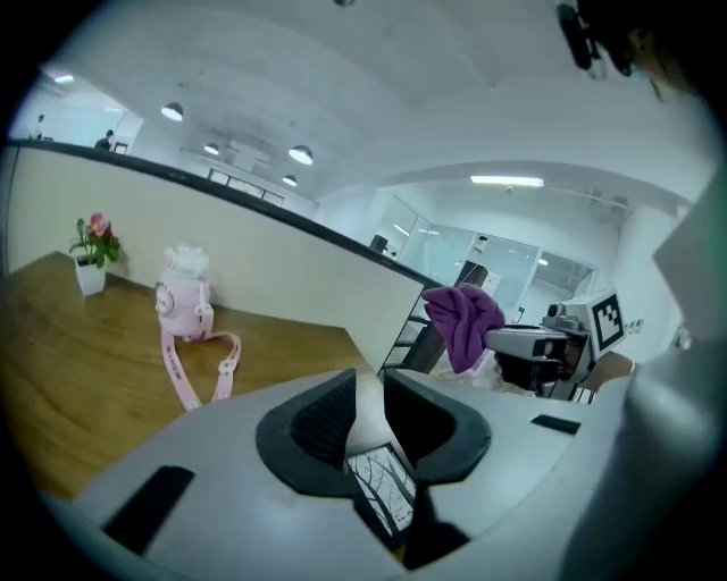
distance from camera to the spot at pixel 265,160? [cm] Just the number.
404

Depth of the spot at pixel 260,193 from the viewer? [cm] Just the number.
443

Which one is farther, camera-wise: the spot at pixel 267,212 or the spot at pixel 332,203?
spot at pixel 332,203

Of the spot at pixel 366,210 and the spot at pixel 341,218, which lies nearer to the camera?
spot at pixel 366,210

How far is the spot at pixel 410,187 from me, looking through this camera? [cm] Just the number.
349

